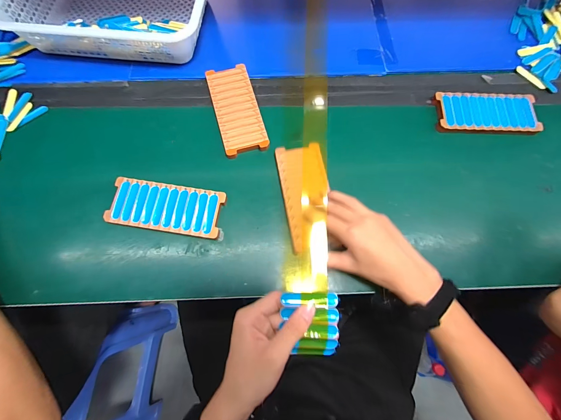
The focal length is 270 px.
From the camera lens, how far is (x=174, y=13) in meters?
0.551

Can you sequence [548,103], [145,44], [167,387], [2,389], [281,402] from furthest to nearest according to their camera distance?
1. [167,387]
2. [548,103]
3. [145,44]
4. [281,402]
5. [2,389]

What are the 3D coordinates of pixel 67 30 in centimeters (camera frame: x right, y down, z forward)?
(-38.0, -32.1, 46.2)

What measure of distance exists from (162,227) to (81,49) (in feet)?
1.256

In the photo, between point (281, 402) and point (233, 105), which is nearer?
point (281, 402)

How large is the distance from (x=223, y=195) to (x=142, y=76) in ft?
0.976

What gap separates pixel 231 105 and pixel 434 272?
15.78 inches

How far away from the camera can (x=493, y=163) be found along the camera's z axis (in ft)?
1.643

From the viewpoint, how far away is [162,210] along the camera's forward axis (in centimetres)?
41.0

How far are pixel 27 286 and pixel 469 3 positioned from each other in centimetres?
100.6

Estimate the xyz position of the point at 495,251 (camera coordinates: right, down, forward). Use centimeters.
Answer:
(33.8, 6.5, 44.1)

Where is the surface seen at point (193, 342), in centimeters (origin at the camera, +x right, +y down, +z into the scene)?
(-18.9, 28.7, 57.9)

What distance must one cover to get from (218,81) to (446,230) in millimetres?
463

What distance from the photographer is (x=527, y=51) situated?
0.548 metres

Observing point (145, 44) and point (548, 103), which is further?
point (548, 103)

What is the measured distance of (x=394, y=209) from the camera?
0.446 metres

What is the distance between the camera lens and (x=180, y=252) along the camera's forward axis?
0.404m

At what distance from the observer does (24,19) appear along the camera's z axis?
0.478 metres

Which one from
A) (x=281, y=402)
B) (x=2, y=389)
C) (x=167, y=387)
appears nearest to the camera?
(x=2, y=389)

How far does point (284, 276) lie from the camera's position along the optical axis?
39.7cm

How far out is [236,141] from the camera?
45.1 centimetres

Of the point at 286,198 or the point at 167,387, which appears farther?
the point at 167,387

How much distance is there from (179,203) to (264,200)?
0.434ft
